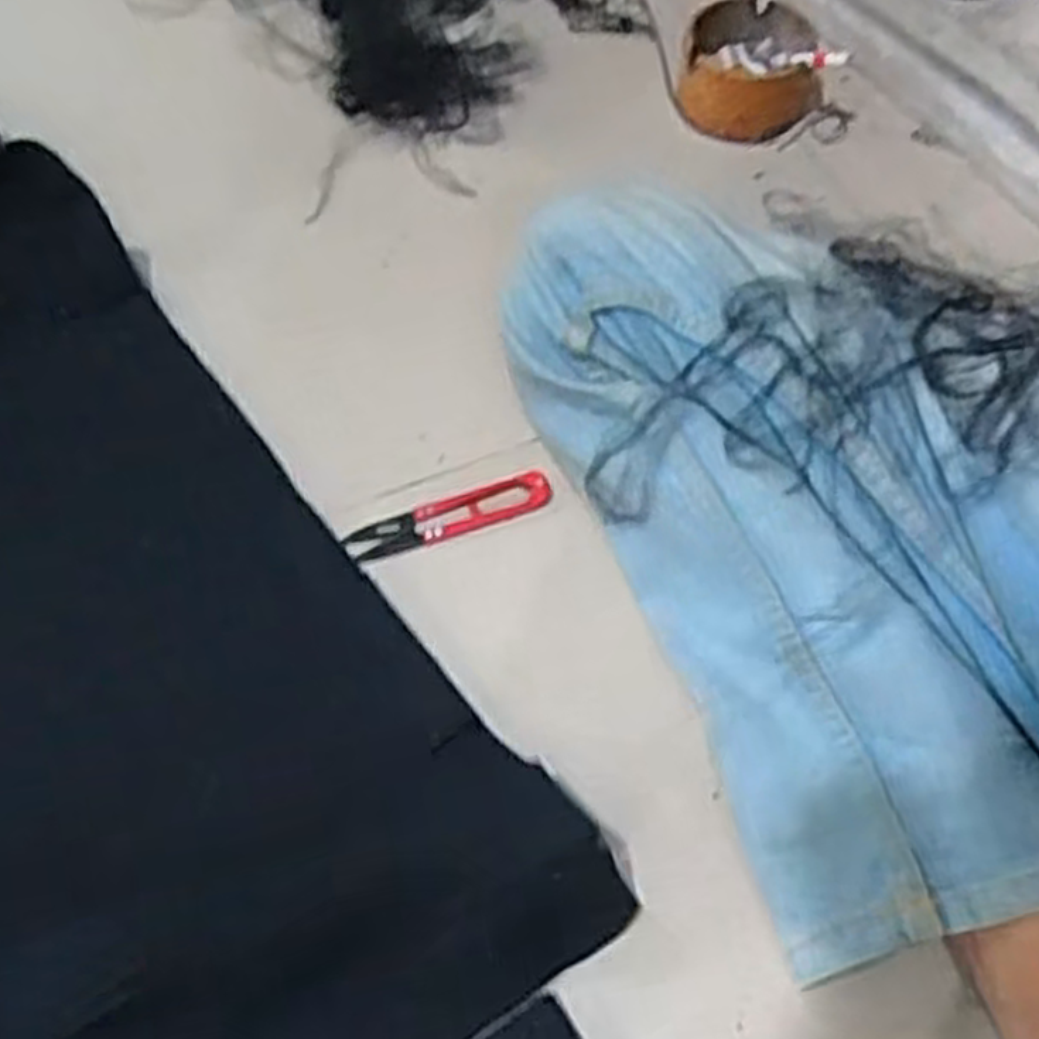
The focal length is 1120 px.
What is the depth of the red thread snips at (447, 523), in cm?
56.9
